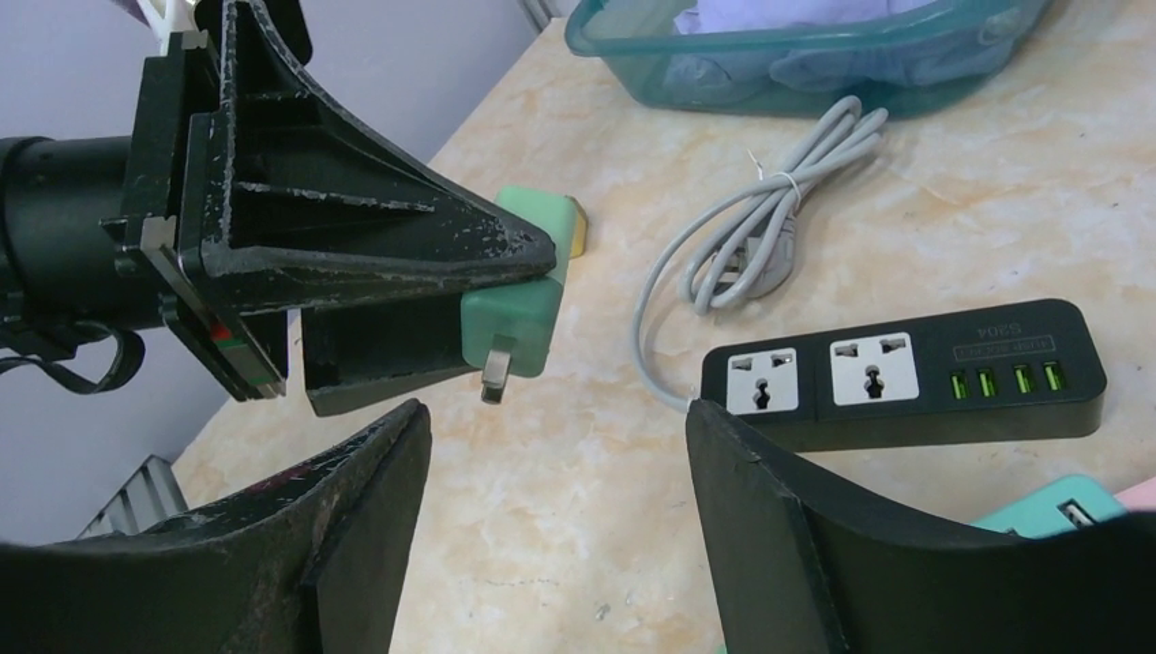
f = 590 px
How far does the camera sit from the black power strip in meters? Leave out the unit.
0.229

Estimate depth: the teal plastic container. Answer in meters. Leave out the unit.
0.339

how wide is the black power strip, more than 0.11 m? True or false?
False.

